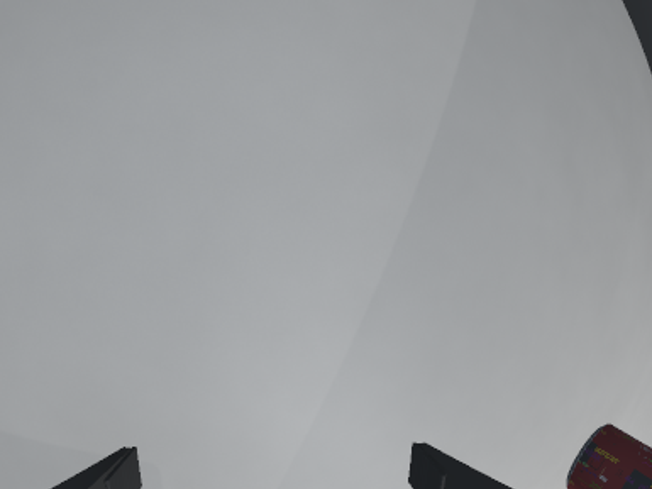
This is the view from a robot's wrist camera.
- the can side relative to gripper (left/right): right
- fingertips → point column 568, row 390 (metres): 0.19
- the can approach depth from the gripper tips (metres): 0.04
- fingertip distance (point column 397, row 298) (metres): 0.07
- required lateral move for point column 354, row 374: right
